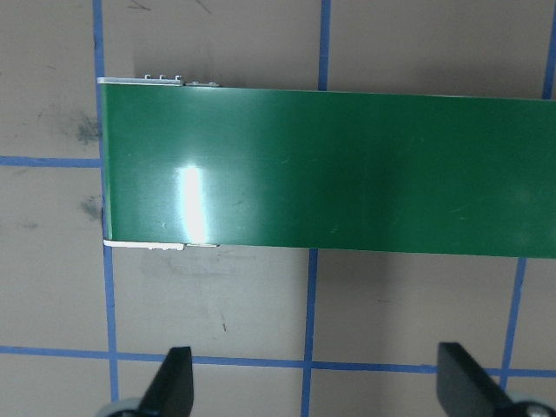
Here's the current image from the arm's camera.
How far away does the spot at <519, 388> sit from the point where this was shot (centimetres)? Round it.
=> 50 centimetres
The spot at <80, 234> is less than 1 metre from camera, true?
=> yep
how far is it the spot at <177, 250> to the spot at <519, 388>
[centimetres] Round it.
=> 45 centimetres
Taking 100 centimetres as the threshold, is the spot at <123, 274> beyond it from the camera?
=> nope
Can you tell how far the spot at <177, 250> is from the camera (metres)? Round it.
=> 0.47 metres
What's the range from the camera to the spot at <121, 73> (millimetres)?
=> 438 millimetres
